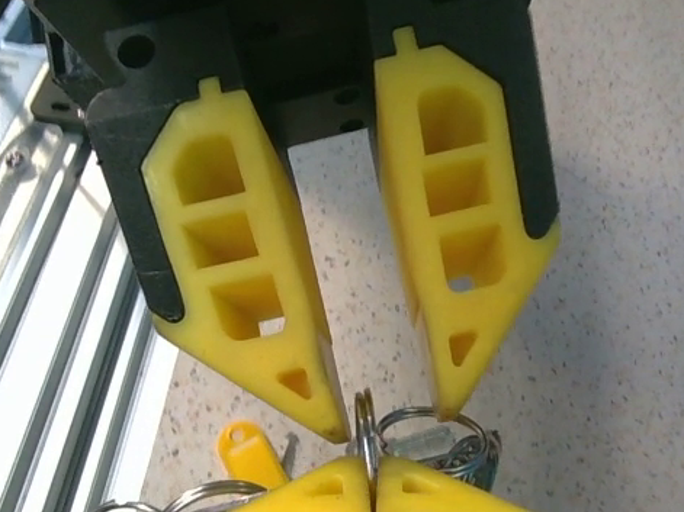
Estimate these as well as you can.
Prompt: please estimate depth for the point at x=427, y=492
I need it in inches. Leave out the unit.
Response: 3.0

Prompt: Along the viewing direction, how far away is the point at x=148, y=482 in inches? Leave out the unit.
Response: 10.1

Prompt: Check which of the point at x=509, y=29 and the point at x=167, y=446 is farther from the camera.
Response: point at x=167, y=446

